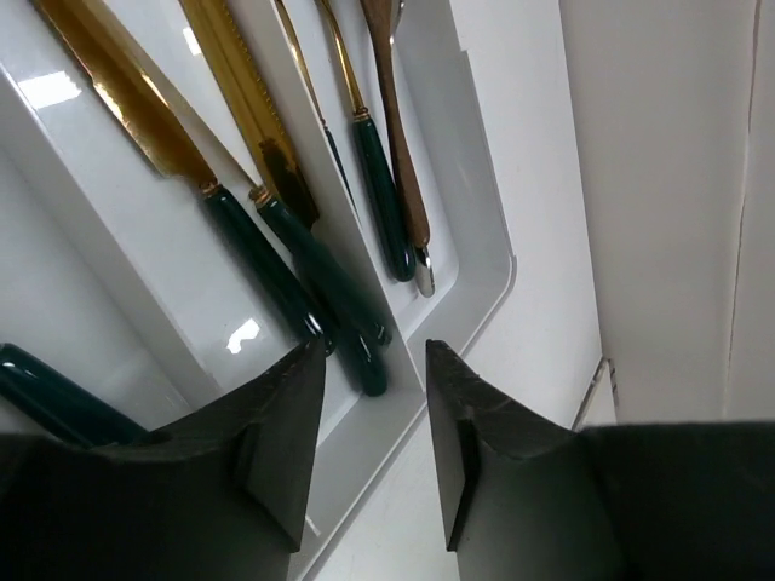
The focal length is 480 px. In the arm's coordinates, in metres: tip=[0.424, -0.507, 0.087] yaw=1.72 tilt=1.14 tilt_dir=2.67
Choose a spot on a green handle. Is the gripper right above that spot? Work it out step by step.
Green handle: at (385, 206)
Going straight down, the gripper lands at: (258, 333)
Gap right in the picture ≈ 0.066 m
Gap up in the picture ≈ 0.055 m
Picture right, in the arm's axes = (cos(yaw), sin(yaw)) = (cos(1.72), sin(1.72)) = (-0.149, 0.989)
Picture up, in the arm's axes = (-sin(yaw), cos(yaw)) = (-0.989, -0.149)
Move = gap right * picture right + gap up * picture up = 0.066 * (-0.149, 0.989) + 0.055 * (-0.989, -0.149) = (-0.064, 0.057) m
New position = tip + move = (0.424, -0.507) + (-0.064, 0.057) = (0.360, -0.450) m
Distance to move = sqrt((-0.064)^2 + 0.057^2) = 0.086 m
Lined up (within 0.02 m)? 0.086 >= 0.02, so no
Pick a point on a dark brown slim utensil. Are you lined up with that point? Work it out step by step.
Dark brown slim utensil: at (378, 21)
Going straight down, the gripper lands at: (258, 333)
Gap right in the picture ≈ 0.042 m
Gap up in the picture ≈ 0.127 m
Picture right, in the arm's axes = (cos(yaw), sin(yaw)) = (cos(1.72), sin(1.72)) = (-0.149, 0.989)
Picture up, in the arm's axes = (-sin(yaw), cos(yaw)) = (-0.989, -0.149)
Move = gap right * picture right + gap up * picture up = 0.042 * (-0.149, 0.989) + 0.127 * (-0.989, -0.149) = (-0.132, 0.023) m
New position = tip + move = (0.424, -0.507) + (-0.132, 0.023) = (0.292, -0.484) m
Distance to move = sqrt((-0.132)^2 + 0.023^2) = 0.134 m
Lined up (within 0.02 m)? 0.134 >= 0.02, so no
